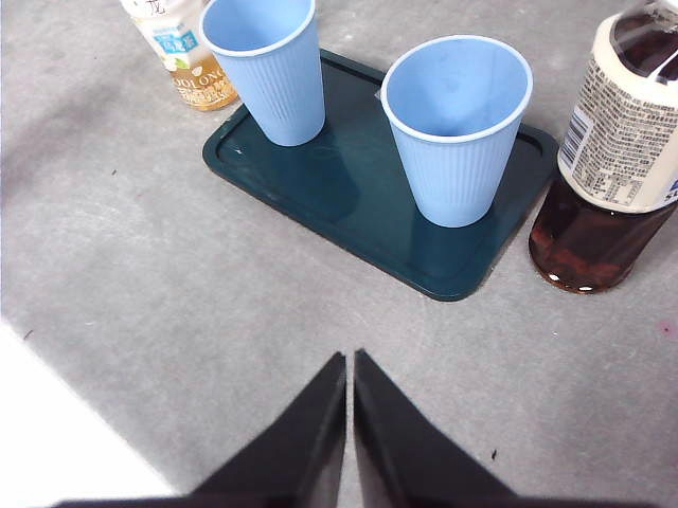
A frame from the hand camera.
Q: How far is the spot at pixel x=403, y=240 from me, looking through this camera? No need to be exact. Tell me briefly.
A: I'd estimate 0.35 meters.
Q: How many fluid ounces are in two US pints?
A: 32 fluid ounces
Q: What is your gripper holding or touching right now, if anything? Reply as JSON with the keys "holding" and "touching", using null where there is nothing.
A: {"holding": null, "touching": null}
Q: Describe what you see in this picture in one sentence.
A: Two light blue cups stand on a dark tray on a grey surface, with a labelled bottle of dark liquid to the right, another labelled bottle at the upper left, and dark gripper fingers at the bottom.
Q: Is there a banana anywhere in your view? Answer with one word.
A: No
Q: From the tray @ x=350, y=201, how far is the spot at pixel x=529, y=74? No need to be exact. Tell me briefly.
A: About 0.16 meters apart.
